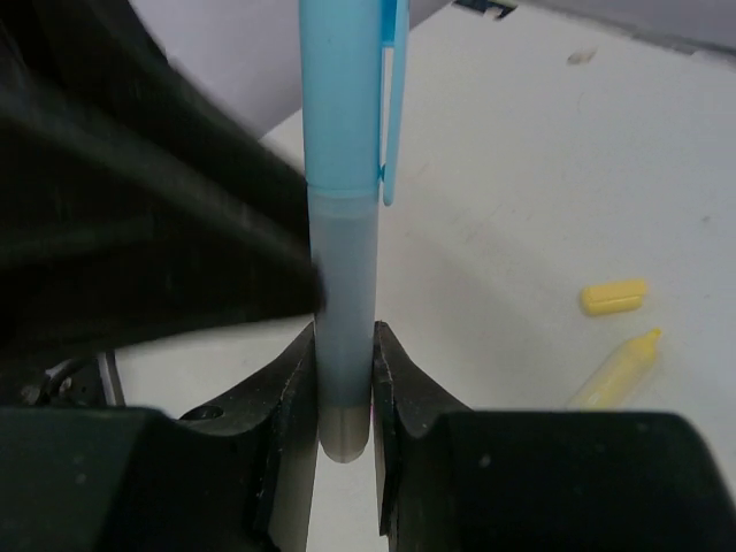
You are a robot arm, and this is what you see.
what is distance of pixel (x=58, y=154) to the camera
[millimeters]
about 84 millimeters

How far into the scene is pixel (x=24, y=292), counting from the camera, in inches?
about 3.7 inches

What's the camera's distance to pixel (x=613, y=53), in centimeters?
about 50.3 centimeters

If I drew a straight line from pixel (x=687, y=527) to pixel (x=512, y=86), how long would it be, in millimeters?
about 577 millimeters

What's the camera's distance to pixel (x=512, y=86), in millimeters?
about 528 millimeters

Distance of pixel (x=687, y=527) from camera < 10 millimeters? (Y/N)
N

